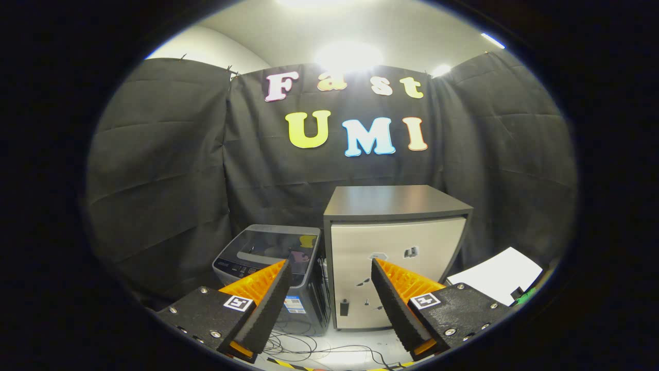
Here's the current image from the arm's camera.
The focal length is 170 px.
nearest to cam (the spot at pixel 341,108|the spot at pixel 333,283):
The spot at pixel 333,283.
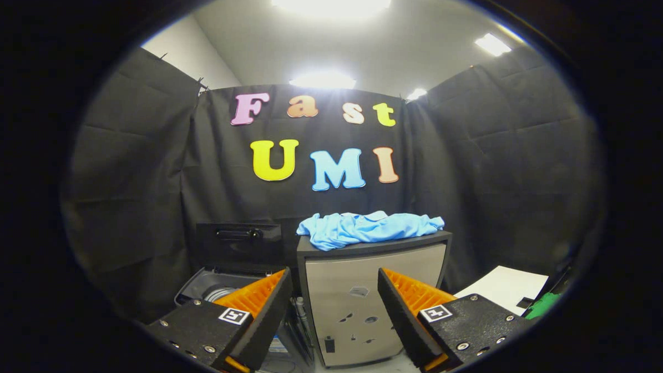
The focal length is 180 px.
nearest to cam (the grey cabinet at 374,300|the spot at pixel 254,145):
The grey cabinet at 374,300.
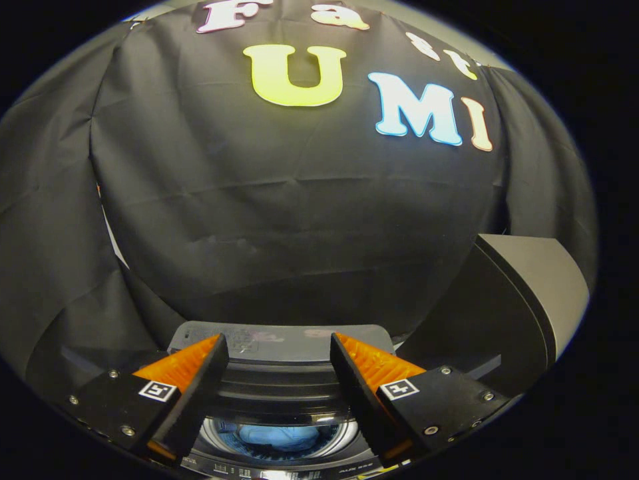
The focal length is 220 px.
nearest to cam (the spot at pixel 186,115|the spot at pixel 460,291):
The spot at pixel 460,291.
